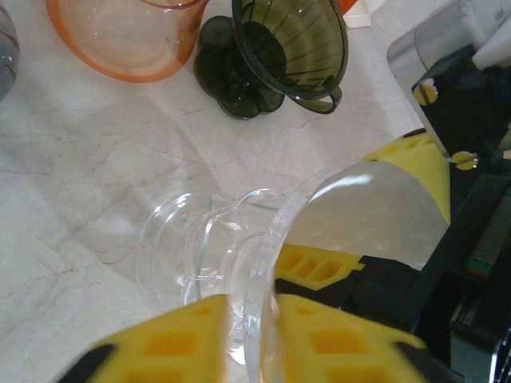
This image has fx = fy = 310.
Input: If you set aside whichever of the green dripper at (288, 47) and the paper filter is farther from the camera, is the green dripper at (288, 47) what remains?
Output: No.
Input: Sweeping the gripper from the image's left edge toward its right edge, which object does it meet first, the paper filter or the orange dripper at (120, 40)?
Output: The orange dripper.
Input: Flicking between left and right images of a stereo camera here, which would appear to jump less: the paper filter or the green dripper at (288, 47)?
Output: The green dripper.
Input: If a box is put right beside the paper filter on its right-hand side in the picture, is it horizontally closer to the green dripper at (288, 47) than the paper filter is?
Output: No.
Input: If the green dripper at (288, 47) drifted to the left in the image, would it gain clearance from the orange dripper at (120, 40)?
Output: No.
